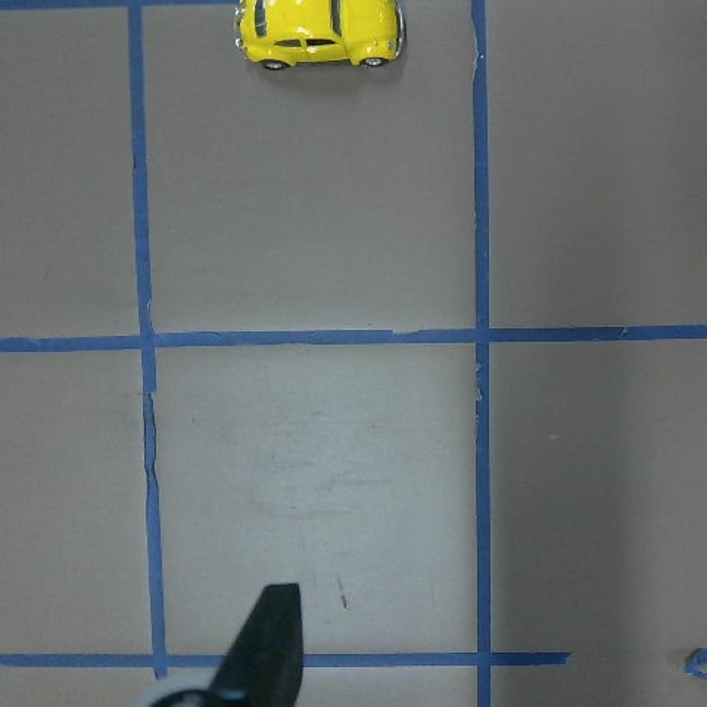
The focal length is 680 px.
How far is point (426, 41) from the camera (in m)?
0.481
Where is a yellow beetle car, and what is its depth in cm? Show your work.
Location: (279, 33)
Endpoints: (236, 35), (404, 35)
Apparent size = 404 - 236 = 168 px
Real size ~ 11.5 cm
Depth = focal length * real size / apparent size = 680 * 11.5 / 168 = 46.5 cm
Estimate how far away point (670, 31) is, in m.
0.478
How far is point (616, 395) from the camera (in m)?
0.494
